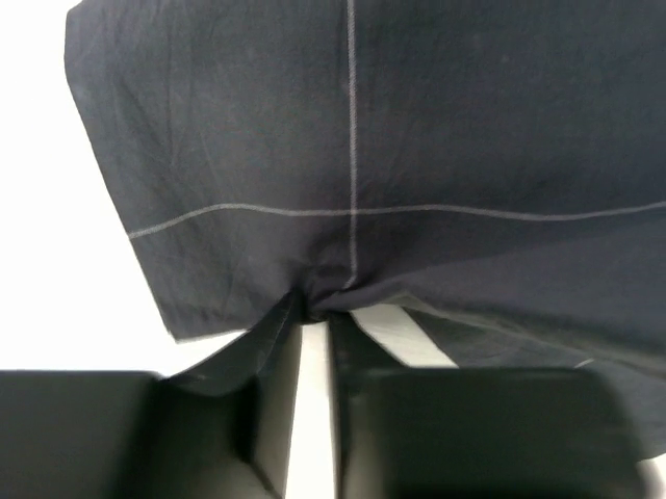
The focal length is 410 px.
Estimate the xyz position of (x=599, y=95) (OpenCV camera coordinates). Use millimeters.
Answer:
(70, -42, 104)

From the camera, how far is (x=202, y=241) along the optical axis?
13.9 cm

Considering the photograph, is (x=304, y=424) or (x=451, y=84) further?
(x=304, y=424)

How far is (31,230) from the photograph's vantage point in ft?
0.462

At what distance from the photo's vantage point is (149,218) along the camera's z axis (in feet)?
0.445

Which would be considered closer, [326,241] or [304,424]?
[326,241]

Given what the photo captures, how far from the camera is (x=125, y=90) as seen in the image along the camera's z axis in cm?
11.7

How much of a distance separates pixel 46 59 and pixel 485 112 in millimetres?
122

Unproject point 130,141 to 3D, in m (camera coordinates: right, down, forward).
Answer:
(-0.061, -0.035, 0.124)

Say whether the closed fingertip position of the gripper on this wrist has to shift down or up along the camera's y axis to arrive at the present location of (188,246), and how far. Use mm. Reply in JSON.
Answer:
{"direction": "up", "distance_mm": 20}

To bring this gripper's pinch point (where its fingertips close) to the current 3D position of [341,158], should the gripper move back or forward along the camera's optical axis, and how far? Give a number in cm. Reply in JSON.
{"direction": "back", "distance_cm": 3.0}

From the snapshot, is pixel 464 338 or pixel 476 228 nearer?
pixel 476 228

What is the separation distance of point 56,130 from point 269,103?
0.066 meters

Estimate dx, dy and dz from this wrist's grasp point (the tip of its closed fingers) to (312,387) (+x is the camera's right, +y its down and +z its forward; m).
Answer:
(-0.001, 0.038, 0.020)

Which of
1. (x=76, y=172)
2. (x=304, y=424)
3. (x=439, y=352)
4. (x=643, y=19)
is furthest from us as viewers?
(x=304, y=424)

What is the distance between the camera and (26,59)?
0.112 meters

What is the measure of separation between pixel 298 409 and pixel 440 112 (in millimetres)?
133

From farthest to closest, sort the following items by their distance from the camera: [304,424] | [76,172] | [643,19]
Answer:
[304,424] > [76,172] > [643,19]

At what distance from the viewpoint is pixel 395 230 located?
0.127m

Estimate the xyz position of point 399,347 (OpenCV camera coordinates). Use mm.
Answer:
(26, 34, 152)

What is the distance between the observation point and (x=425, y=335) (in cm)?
14.8

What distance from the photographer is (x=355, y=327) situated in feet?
0.349

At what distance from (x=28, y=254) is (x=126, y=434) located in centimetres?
14.9

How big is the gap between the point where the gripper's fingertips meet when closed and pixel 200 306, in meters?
0.042

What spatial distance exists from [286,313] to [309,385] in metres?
0.062

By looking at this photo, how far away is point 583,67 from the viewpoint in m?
0.102

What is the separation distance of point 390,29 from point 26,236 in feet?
0.456
